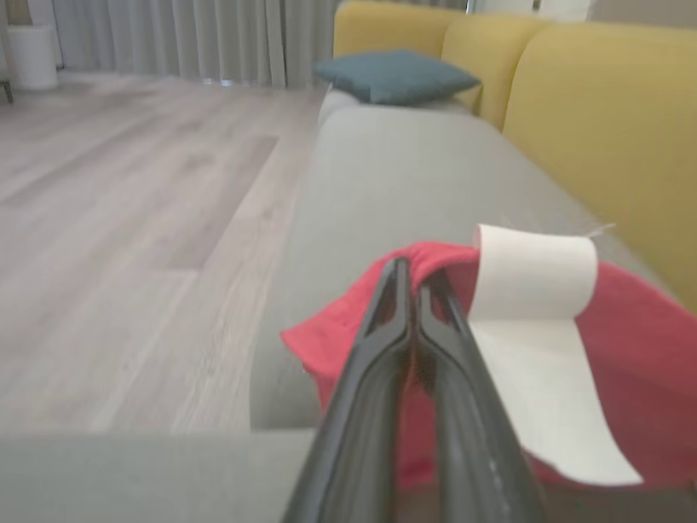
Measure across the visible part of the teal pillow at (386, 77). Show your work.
True size: about 59.2 cm
Endpoints: (319, 77), (475, 77)
Size in pixels = 475 - 319 = 156 px
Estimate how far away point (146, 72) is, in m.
3.177
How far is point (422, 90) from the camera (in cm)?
145.6
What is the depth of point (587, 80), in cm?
92.9
